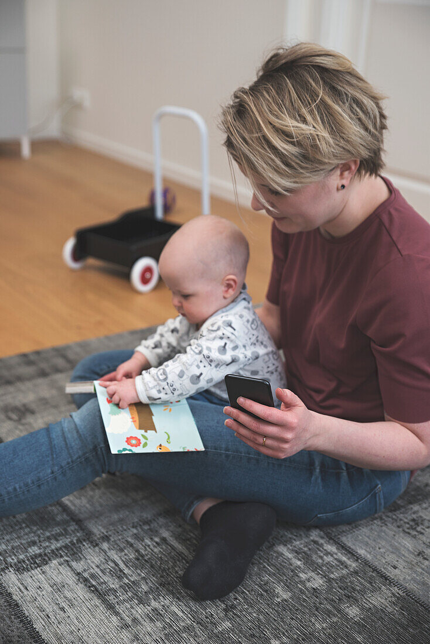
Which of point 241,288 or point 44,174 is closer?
point 241,288

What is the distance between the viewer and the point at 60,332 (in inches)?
81.0

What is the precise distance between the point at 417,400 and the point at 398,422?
0.05 metres

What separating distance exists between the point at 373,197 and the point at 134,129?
3143 millimetres

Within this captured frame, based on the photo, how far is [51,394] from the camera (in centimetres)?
168

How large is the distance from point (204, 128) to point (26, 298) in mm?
832

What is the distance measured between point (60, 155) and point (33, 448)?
3432mm

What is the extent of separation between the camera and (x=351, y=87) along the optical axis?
3.10 ft

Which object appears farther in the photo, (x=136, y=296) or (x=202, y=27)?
(x=202, y=27)

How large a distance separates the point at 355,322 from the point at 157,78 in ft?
9.86

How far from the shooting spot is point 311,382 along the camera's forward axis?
122 cm

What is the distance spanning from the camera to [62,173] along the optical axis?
3865mm

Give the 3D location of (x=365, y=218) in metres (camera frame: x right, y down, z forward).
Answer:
(0.23, -0.16, 1.08)

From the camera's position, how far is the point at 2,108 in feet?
12.8

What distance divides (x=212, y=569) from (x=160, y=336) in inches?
18.3

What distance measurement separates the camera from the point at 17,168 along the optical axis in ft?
12.8

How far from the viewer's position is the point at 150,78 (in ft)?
12.4

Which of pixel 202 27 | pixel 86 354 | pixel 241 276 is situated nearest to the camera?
pixel 241 276

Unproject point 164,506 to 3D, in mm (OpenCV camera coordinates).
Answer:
(-93, 337, 1286)

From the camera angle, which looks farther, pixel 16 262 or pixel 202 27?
pixel 202 27

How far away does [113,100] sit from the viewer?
13.5ft

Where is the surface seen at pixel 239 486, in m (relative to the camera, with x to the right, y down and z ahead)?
(0.04, 0.26, 1.12)

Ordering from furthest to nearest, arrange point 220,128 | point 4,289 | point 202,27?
point 202,27 > point 4,289 > point 220,128
